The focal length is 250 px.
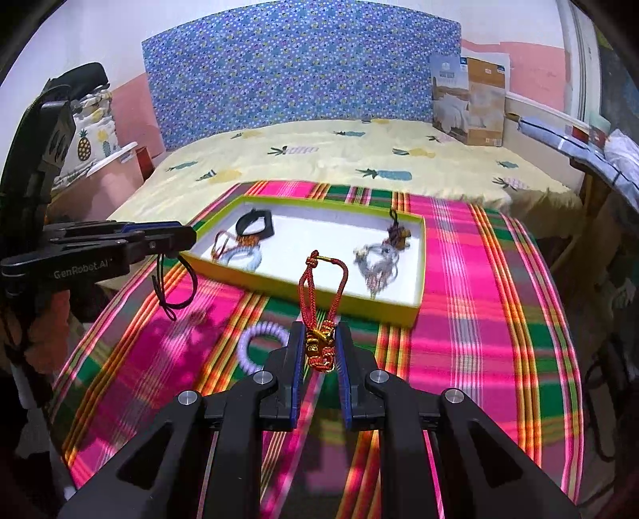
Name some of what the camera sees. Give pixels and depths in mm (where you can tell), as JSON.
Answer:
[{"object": "lilac coil bracelet", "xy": [260, 339]}, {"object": "plaid tablecloth", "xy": [479, 319], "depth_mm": 206}, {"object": "yellow-rimmed white tray", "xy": [352, 308], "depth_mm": 216}]

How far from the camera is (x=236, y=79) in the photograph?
40.08 inches

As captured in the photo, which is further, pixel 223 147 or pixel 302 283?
pixel 223 147

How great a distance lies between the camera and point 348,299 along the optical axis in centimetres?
21.1

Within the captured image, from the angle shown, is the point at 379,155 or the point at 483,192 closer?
the point at 483,192

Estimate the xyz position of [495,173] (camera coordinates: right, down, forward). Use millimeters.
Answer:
(686, -364, 713)

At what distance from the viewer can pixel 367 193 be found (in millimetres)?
405

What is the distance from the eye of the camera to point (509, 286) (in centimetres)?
23.1

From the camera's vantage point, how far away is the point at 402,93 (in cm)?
115.7

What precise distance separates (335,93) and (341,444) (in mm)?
1513

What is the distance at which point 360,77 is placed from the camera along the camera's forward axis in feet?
3.552

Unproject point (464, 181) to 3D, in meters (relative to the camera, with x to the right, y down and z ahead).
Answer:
(0.451, -0.266, 0.629)

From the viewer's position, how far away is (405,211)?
35.8 cm

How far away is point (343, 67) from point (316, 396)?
1507 mm

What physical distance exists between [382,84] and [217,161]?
41.43 inches

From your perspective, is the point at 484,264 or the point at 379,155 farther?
the point at 379,155

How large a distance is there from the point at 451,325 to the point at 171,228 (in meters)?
0.253

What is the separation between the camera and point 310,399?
0.171 meters
